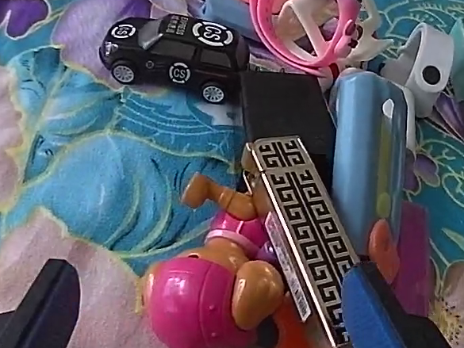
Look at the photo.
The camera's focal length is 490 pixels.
- On screen, must the black toy car move down or up to reach the patterned harmonica box near (311, 242)?
- Down.
- From the camera's view, to reach the patterned harmonica box near (311, 242), which way must the black toy car travel horizontally?
- Right.
- Hey, quick question: would the black toy car be too wide for the gripper if the fingers open to 1.8 centimeters?
- Yep.
- Tell me whether the black toy car has to head closer to the camera or farther from the camera to reach the patterned harmonica box near (311, 242).
- Closer.
